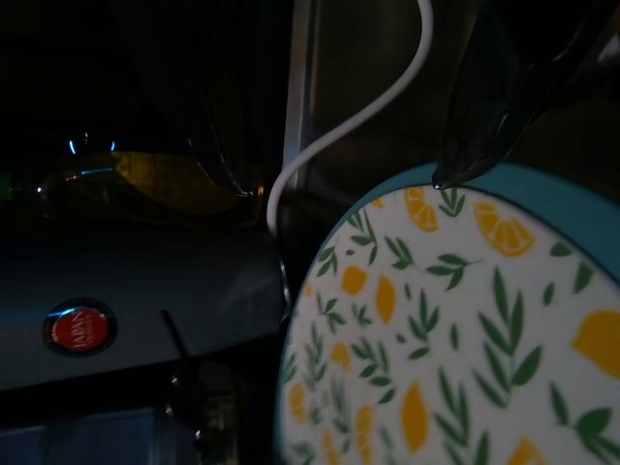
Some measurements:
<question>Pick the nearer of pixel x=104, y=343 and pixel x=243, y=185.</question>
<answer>pixel x=243, y=185</answer>
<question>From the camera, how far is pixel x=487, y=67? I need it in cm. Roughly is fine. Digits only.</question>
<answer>8</answer>
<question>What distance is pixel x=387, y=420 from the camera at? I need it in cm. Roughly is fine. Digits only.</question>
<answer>17</answer>
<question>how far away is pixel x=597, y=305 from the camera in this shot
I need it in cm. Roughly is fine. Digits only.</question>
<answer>10</answer>
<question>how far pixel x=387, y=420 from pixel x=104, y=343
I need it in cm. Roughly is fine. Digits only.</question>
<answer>22</answer>
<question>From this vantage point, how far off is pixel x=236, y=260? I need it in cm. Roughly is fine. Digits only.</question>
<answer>34</answer>
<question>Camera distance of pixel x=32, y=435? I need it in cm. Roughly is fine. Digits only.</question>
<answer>38</answer>
